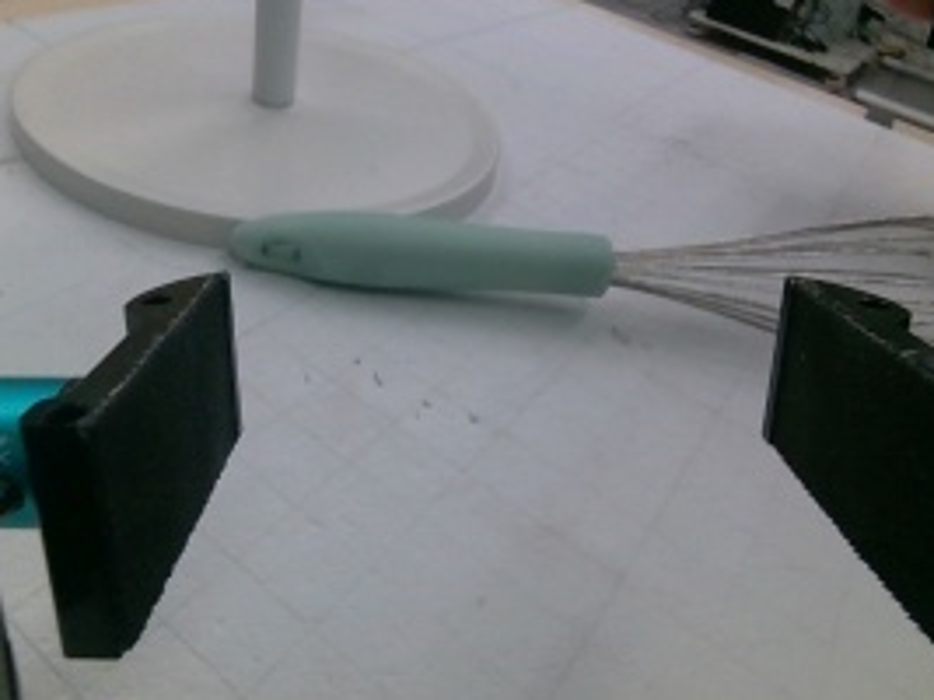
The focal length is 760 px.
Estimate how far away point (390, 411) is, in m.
0.218
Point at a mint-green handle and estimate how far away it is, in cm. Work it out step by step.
Position in the image: (362, 250)
Edge pixels: (232, 246), (613, 259)
Size in the image = sqrt((613 - 232)^2 + (259 - 246)^2) = 381 px
True size ≈ 12.8 cm
Distance = focal length * true size / size in the image = 760 * 12.8 / 381 = 25.5 cm
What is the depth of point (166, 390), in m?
0.077
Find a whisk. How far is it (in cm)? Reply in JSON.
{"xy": [928, 260], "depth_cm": 36.7}
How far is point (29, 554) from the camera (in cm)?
16.3
